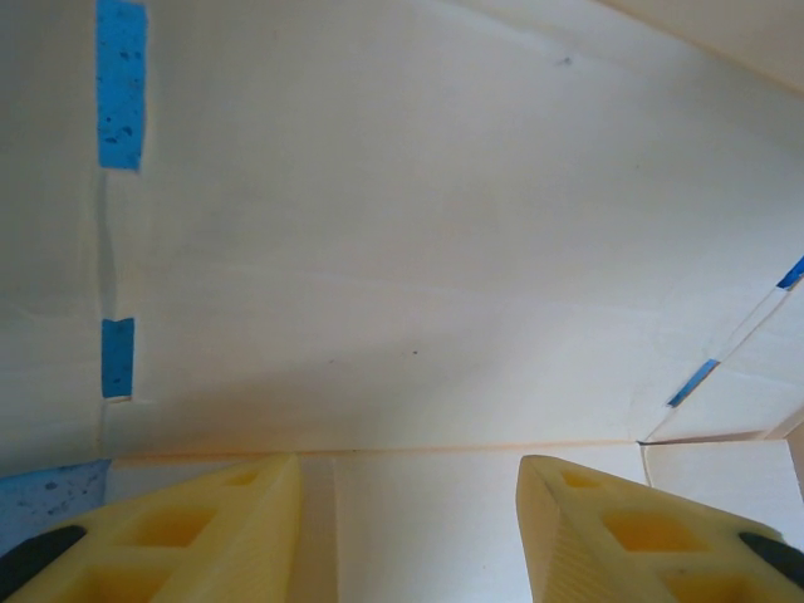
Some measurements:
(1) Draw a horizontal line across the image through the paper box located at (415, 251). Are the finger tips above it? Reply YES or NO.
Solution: NO.
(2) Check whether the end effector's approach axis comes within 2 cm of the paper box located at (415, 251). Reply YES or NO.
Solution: NO.
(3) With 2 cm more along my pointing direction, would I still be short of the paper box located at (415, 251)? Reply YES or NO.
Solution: NO.
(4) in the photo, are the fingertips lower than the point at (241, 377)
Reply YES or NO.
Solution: YES.
